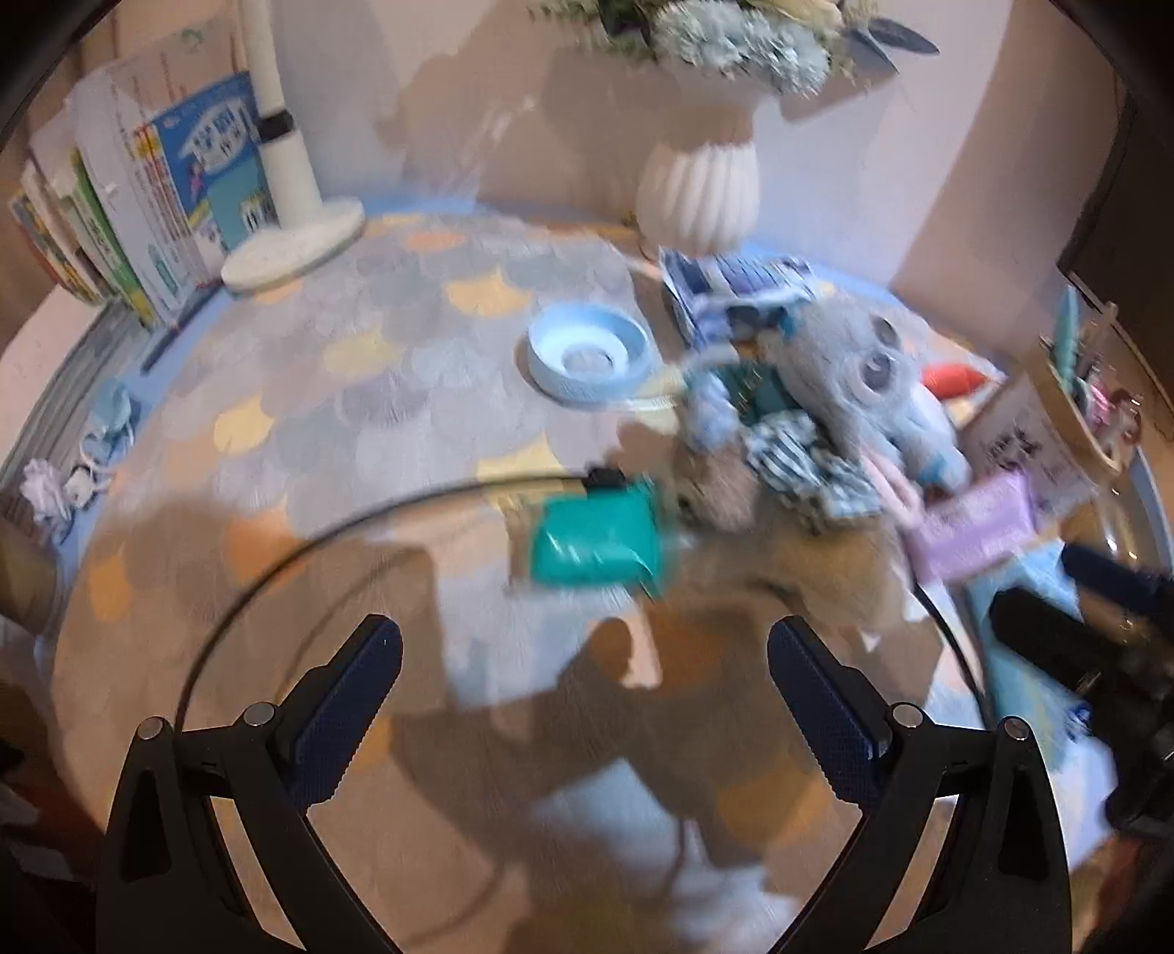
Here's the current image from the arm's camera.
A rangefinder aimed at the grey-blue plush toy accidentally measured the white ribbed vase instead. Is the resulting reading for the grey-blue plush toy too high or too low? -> too high
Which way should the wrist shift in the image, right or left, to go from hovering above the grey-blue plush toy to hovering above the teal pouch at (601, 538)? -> left
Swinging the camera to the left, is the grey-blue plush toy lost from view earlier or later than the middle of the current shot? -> earlier
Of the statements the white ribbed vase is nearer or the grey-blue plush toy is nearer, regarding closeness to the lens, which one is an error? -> the white ribbed vase is nearer
